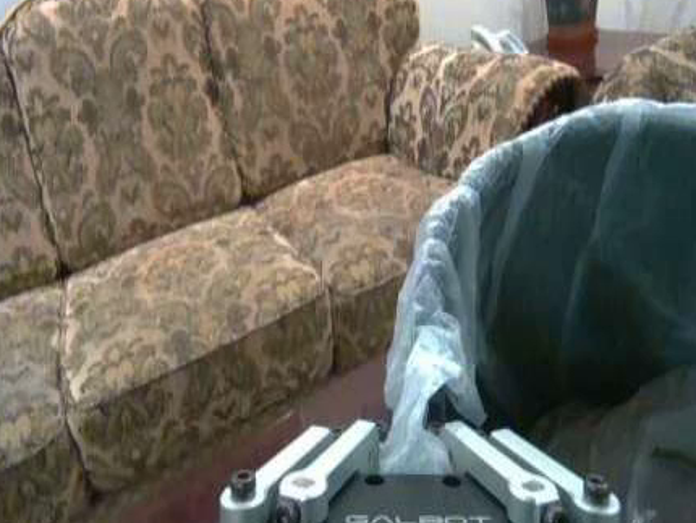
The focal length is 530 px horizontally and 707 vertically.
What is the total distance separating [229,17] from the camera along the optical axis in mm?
1661

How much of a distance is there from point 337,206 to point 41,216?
832 millimetres

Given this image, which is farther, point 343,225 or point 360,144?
point 360,144

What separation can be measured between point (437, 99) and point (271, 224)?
2.003 feet

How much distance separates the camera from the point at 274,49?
1.71 metres

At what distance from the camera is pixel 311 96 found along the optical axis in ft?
5.78

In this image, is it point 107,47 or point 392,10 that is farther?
point 392,10

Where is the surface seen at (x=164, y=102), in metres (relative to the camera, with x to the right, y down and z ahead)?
(-0.556, -0.362, 1.609)

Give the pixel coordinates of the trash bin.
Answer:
(657, 301)

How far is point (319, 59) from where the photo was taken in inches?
69.33

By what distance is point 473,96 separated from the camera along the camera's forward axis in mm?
1545

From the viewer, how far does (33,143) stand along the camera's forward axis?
1.49 metres

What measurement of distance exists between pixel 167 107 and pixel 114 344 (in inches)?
25.85

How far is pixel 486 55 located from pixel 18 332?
1.41 m

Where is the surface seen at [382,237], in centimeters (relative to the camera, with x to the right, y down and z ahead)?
(9.0, -4.9, 136.4)

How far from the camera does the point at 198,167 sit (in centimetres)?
166.0

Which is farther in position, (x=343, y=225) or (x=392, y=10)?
(x=392, y=10)

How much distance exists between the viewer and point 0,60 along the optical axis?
1465mm
